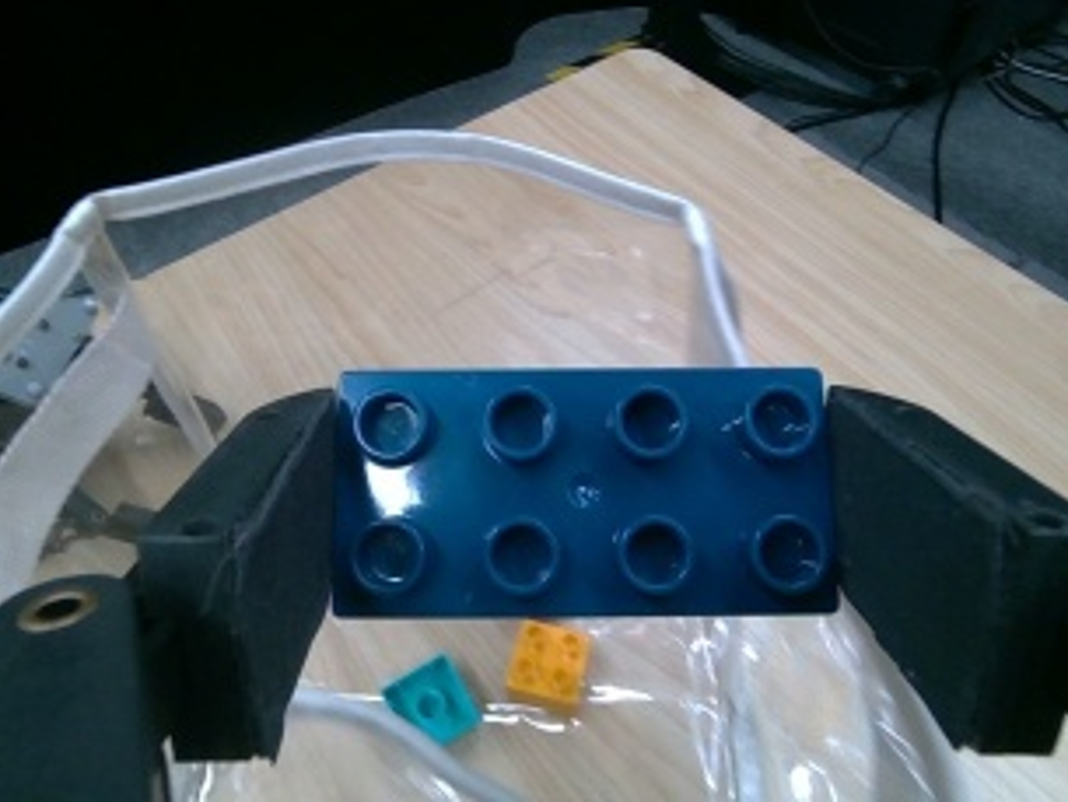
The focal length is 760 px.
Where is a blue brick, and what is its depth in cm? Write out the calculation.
Position in the image: (558, 495)
Opposite edges: (584, 372), (584, 614)
Size in the image = 614 - 372 = 242 px
Physical size: about 3.0 cm
Depth = focal length * physical size / size in the image = 760 * 3.0 / 242 = 9.4 cm
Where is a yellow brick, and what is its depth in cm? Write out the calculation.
Position in the image: (544, 677)
Opposite edges: (514, 659), (582, 675)
Size in the image = sqrt((582 - 514)^2 + (675 - 659)^2) = 70 px
Physical size: about 3.0 cm
Depth = focal length * physical size / size in the image = 760 * 3.0 / 70 = 32.6 cm
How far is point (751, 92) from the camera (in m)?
1.69
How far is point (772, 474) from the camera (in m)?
0.10
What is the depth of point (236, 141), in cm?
138.5
